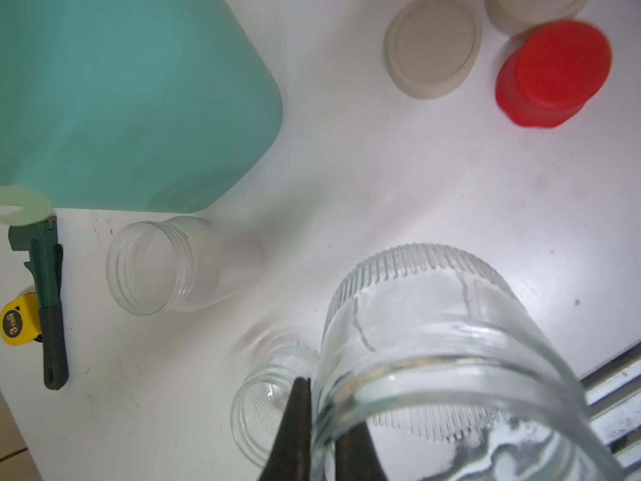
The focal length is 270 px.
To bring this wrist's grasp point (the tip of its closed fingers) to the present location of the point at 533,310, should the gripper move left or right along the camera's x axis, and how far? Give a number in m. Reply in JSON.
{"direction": "right", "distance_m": 0.187}

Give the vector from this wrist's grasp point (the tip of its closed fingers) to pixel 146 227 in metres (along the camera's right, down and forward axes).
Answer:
(-0.120, -0.058, 0.088)

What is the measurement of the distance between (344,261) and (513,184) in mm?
167

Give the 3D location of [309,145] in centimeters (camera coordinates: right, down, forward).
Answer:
(-1.1, -9.4, 28.4)

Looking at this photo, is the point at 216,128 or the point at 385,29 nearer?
the point at 216,128

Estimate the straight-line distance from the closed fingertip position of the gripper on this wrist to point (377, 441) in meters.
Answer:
0.165

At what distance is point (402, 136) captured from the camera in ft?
0.851

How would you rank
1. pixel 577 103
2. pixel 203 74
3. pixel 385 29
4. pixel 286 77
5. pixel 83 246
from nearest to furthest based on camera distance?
pixel 203 74 → pixel 577 103 → pixel 385 29 → pixel 286 77 → pixel 83 246

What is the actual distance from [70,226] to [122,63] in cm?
34.9

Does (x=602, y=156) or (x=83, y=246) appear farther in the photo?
(x=83, y=246)

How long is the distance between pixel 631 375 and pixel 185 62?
15.56 inches

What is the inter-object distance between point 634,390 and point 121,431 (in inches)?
21.68

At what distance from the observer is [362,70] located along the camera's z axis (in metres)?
0.268

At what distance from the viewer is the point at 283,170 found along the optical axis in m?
0.291

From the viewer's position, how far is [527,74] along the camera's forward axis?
0.206 meters

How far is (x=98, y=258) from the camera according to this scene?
1.184ft

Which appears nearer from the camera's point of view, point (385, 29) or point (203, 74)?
point (203, 74)

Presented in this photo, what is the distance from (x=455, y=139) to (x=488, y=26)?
0.320ft

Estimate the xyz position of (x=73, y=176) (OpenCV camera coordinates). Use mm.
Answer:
(-154, -38, 169)

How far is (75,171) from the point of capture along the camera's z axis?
167 millimetres

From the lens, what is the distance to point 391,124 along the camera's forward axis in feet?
0.859

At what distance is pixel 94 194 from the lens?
0.641 feet

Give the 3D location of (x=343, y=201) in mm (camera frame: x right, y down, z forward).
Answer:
(24, -38, 275)

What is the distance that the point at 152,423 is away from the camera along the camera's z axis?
342 mm

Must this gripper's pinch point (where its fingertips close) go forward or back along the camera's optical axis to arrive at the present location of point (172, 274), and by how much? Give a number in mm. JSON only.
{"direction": "forward", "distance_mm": 90}

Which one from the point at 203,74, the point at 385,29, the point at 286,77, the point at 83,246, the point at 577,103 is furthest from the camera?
the point at 83,246

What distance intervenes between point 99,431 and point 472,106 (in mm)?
577
